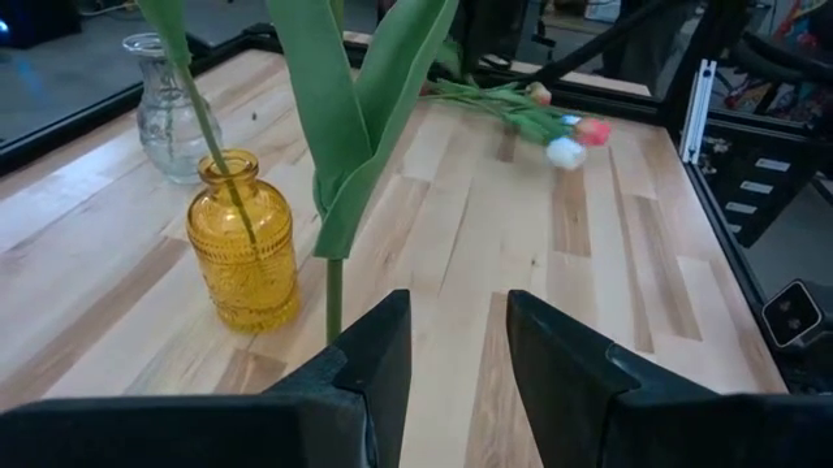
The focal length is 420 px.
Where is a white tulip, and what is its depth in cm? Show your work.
Pixel: (565, 151)
Opposite edges: (549, 143), (581, 163)
Span in pixels = sqrt((581 - 549)^2 + (163 - 143)^2) = 38 px
Real span: about 4.4 cm
Depth = focal length * real span / span in pixels = 420 * 4.4 / 38 = 48.6 cm
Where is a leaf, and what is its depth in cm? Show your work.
Pixel: (331, 116)
Opposite edges: (298, 108), (356, 94)
Span in pixels = sqrt((356 - 298)^2 + (108 - 94)^2) = 60 px
Real span: about 1.4 cm
Depth = focal length * real span / span in pixels = 420 * 1.4 / 60 = 9.8 cm
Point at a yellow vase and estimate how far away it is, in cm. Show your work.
Pixel: (250, 273)
Opposite edges: (198, 258), (290, 224)
Span in pixels = sqrt((290 - 198)^2 + (258 - 224)^2) = 98 px
Real span: about 6.0 cm
Depth = focal length * real span / span in pixels = 420 * 6.0 / 98 = 25.7 cm
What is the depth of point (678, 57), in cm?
61.9
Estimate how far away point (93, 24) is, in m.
3.128
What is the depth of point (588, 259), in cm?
40.8
